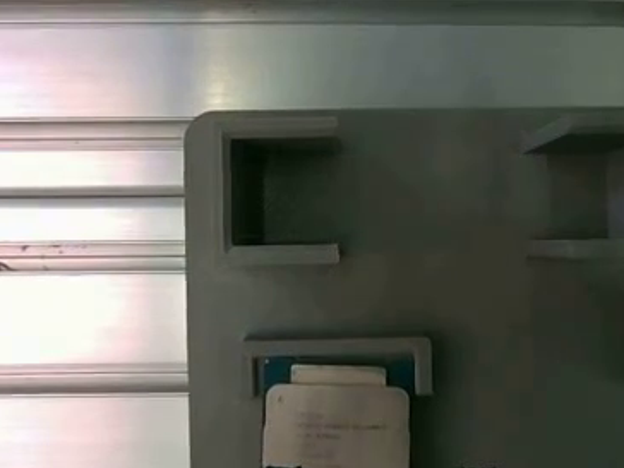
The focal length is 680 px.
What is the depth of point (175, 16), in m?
0.221
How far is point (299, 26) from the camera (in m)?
0.221
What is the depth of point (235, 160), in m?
0.187
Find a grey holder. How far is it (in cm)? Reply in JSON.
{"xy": [618, 165], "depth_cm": 20.8}
